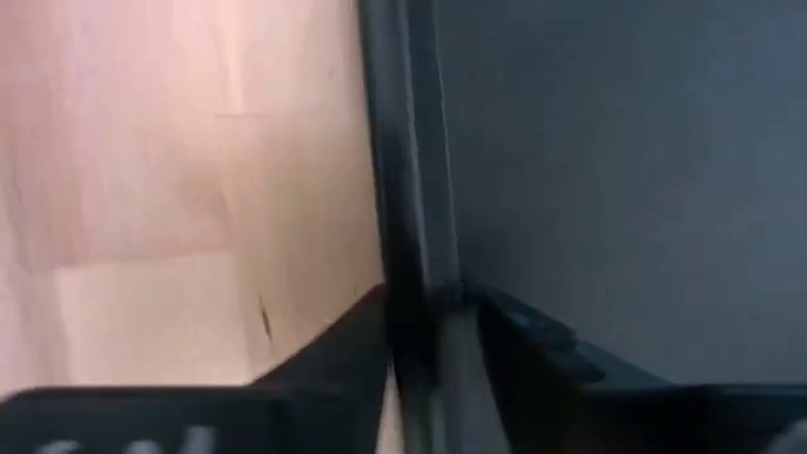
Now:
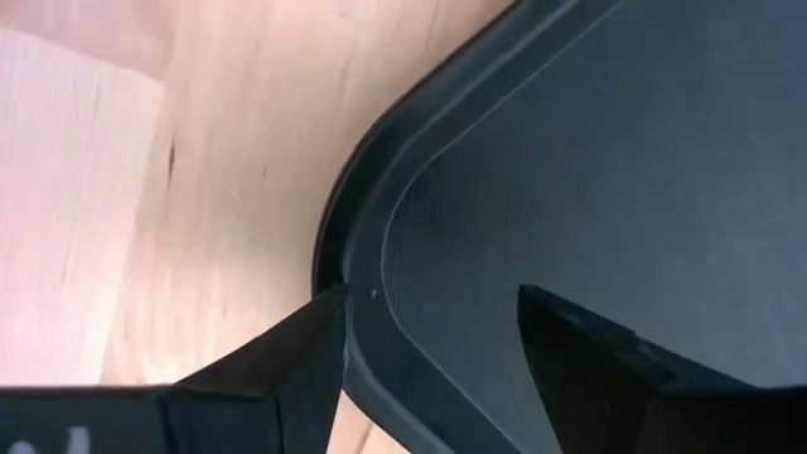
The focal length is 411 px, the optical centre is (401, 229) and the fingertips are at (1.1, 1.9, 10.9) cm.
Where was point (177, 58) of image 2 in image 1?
[232, 221]
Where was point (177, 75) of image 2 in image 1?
[238, 236]
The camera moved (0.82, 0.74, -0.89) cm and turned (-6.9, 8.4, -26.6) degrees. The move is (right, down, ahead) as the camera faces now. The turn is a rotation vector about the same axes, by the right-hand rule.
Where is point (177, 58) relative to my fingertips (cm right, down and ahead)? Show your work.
Same point in image 1: (232, 221)
Lens distortion: small, but there's too little parallax to triangulate reliably
Estimated depth ~ 10.1 cm
Right of the camera = (x - centre x) * depth / focal length = (177 - 401) * 10.1 / 411 = -5.5 cm
Down from the camera = (y - centre y) * depth / focal length = (58 - 229) * 10.1 / 411 = -4.2 cm
Offset = (right, down, depth) - fingertips = (-5.5, -4.2, 10.1) - (1.1, 1.9, 10.9) = (-6.6, -6.1, -0.8) cm
Would closing now pinch that exact spot? no
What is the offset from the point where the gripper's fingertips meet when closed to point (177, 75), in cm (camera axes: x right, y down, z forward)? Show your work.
Same point in image 1: (238, 236)
Lens distortion: small, but there's too little parallax to triangulate reliably
Estimated depth ~ 10.2 cm
Right of the camera = (x - centre x) * depth / focal length = (177 - 401) * 10.2 / 411 = -5.6 cm
Down from the camera = (y - centre y) * depth / focal length = (75 - 229) * 10.2 / 411 = -3.8 cm
Offset = (right, down, depth) - fingertips = (-5.6, -3.8, 10.2) - (1.1, 1.9, 10.9) = (-6.7, -5.7, -0.7) cm
Would closing now pinch that exact spot? no
